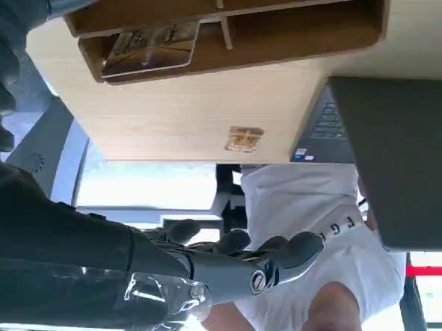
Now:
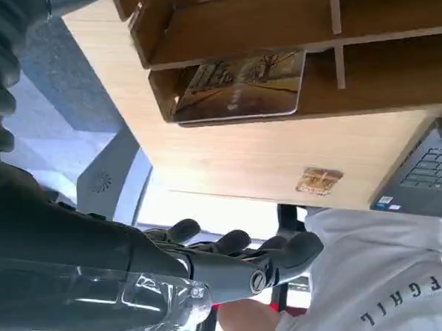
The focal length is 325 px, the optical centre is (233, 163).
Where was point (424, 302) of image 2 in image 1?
[342, 238]
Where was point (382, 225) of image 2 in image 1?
[306, 177]
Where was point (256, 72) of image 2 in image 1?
[163, 38]
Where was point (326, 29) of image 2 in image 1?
[212, 5]
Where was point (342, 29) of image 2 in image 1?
[223, 5]
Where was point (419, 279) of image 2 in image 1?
[339, 219]
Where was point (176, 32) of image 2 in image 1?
[97, 6]
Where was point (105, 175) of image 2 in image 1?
[36, 156]
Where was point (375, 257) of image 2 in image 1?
[301, 205]
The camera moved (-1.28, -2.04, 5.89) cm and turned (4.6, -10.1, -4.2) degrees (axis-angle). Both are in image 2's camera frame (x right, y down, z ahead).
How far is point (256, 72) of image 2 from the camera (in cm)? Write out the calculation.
In image 1: (163, 38)
Lens distortion: small
Corrected for the turn = (163, 38) rotated by (-4.6, 10.1, 4.2) degrees = (230, 67)
Parallax in x = 230 - 256 = -26 px
Pixels from centre = 230 - 233 = -3 px
Depth = (focal length * move right - pixels from centre * move ahead) / parallax = (325 * (-1.28) - (-3) * 5.89) / (-26) = (-416 - (-17.67)) / (-26) = -398.33 / (-26) = 15.3 cm
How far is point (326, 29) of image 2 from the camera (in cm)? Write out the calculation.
In image 1: (212, 5)
Lens distortion: small
Corrected for the turn = (212, 5) rotated by (-4.6, 10.1, 4.2) degrees = (280, 36)
Parallax in x = 280 - 326 = -46 px
Pixels from centre = 280 - 233 = 47 px
Depth = (focal length * move right - pixels from centre * move ahead) / parallax = (325 * (-1.28) - 47 * 5.89) / (-46) = (-416 - 276.83) / (-46) = -692.83 / (-46) = 15.1 cm
